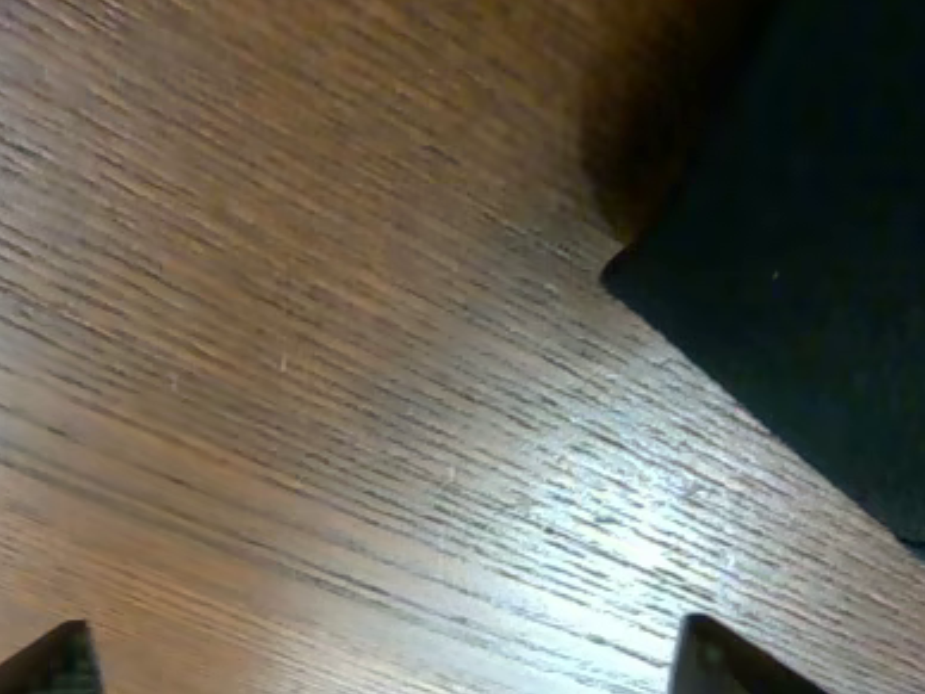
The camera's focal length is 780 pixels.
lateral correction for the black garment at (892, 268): right
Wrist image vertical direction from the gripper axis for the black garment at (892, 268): up
